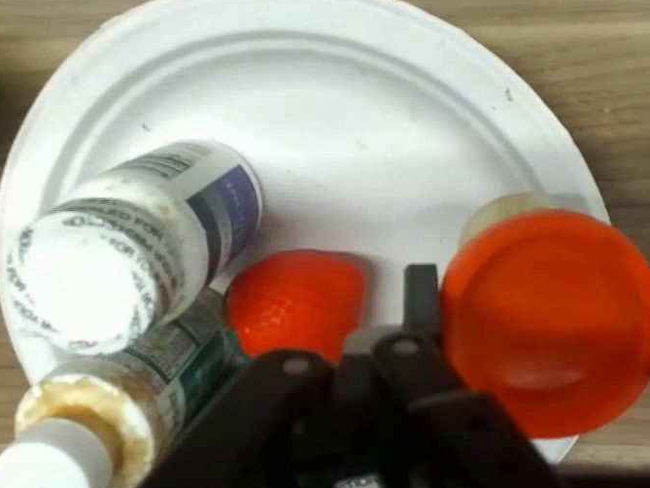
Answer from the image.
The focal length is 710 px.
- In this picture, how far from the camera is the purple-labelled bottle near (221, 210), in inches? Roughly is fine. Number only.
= 9
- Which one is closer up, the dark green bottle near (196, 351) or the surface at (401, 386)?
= surface at (401, 386)
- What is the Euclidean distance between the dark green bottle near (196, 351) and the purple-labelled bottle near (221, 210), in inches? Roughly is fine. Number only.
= 2
